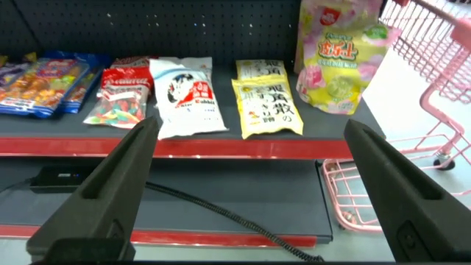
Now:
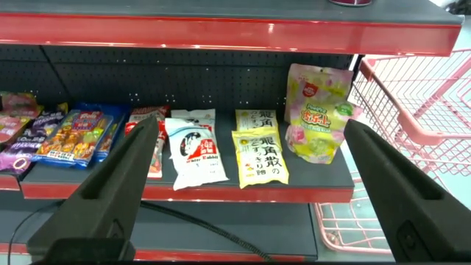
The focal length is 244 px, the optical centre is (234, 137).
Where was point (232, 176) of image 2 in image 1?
[232, 126]
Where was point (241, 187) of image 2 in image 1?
[244, 137]
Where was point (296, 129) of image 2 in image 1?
[312, 70]
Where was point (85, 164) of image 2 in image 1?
[48, 112]
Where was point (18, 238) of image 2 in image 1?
out of view
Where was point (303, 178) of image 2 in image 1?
[320, 130]
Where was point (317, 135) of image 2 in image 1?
[339, 72]
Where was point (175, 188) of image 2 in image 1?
[160, 136]
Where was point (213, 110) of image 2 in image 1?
[209, 59]
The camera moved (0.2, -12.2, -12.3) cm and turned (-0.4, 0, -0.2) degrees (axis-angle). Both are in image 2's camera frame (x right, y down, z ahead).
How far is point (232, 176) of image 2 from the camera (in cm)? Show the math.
Match in image 1: (232, 126)
Lens distortion: small
With the camera's turn undone = (232, 126) rotated by (0.4, 0, 0.2) degrees = (232, 124)
Disparity in y = 124 - 176 = -52 px
Pixels from centre = 124 - 137 = -13 px
Depth = (focal length * move down - pixels from centre * move ahead) / disparity = (244 * (-12.2) - (-13) * (-12.3)) / (-52) = (-2976.8 - 159.9) / (-52) = -3136.7 / (-52) = 60.3 cm
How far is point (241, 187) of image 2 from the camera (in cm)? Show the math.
Match in image 1: (244, 137)
Lens distortion: small
With the camera's turn undone = (244, 137) rotated by (0.4, 0, 0.2) degrees = (244, 135)
Disparity in y = 135 - 187 = -52 px
Pixels from centre = 135 - 137 = -2 px
Depth = (focal length * move down - pixels from centre * move ahead) / disparity = (244 * (-12.2) - (-2) * (-12.3)) / (-52) = (-2976.8 - 24.6) / (-52) = -3001.4 / (-52) = 57.7 cm
